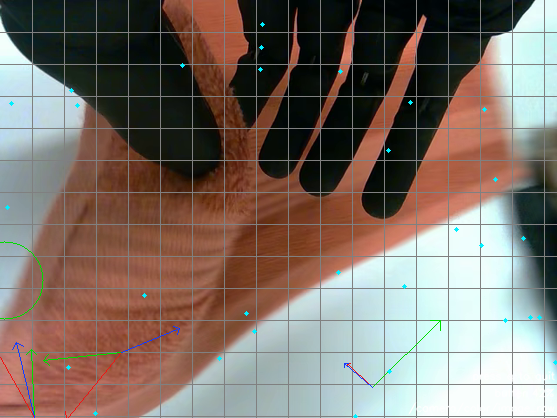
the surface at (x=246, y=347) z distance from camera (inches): 8.2
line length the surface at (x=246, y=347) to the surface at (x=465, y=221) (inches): 7.4
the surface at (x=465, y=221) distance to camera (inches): 10.4
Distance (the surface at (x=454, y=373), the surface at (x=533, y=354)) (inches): 3.3
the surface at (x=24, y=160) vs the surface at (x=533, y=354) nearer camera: surface at (x=24, y=160)
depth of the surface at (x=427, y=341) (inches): 9.9
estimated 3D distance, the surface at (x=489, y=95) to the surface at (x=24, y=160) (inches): 13.2
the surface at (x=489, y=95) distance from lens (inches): 11.2
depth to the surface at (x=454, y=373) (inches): 10.2
